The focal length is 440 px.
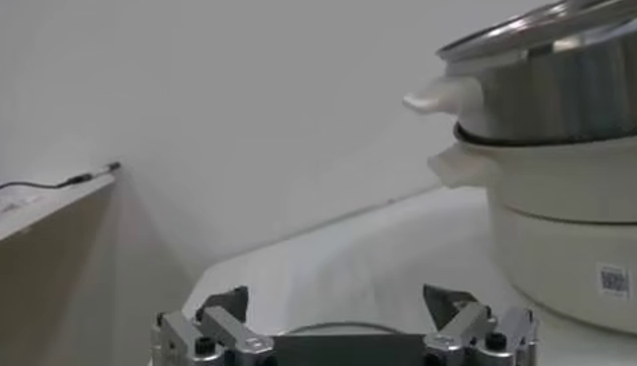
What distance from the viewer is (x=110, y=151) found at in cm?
73.1

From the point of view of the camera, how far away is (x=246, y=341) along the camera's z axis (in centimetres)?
16.0

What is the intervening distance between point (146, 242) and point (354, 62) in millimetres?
474

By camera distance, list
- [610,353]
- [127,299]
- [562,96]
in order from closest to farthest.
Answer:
[562,96], [610,353], [127,299]

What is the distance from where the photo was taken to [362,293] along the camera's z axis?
0.49m

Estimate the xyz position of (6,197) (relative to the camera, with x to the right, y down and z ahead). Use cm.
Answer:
(-50.3, 2.3, 69.3)

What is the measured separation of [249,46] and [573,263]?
541 mm

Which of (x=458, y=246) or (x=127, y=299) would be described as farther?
(x=127, y=299)

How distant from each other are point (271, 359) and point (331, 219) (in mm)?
593

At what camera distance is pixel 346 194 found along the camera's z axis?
73.3 centimetres

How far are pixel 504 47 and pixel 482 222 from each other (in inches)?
12.74

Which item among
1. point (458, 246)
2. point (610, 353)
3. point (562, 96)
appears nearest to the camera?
point (562, 96)

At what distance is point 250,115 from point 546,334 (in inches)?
20.46

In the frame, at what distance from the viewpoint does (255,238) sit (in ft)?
2.50

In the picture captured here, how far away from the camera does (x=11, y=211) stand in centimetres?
62.0

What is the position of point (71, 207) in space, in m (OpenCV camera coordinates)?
(-0.435, 0.044, 0.761)

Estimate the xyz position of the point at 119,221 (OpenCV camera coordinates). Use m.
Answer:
(-0.351, 0.067, 0.766)

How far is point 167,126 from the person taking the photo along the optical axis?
71.5 cm

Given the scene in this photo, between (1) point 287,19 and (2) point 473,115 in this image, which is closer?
(2) point 473,115

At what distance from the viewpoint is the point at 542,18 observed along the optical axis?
0.43m

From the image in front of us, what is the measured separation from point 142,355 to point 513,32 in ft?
2.81

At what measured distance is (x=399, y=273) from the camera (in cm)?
50.2

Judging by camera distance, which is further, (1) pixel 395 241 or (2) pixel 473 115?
(1) pixel 395 241
